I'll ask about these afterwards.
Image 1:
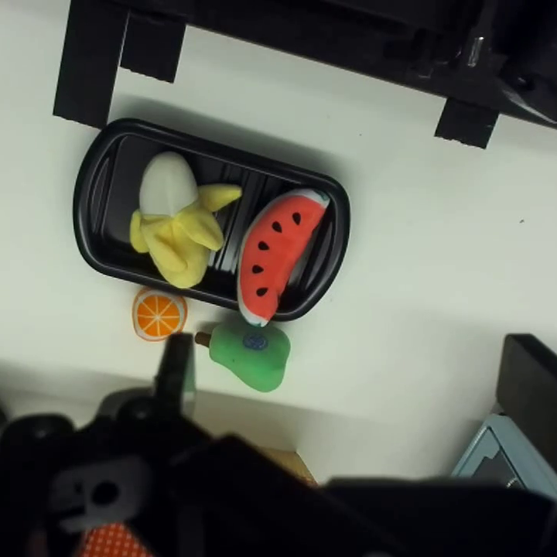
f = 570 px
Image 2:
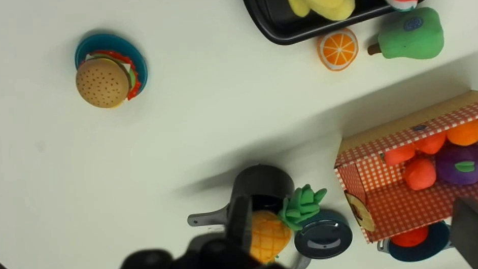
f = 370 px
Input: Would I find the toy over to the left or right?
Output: right
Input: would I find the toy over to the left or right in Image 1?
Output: left
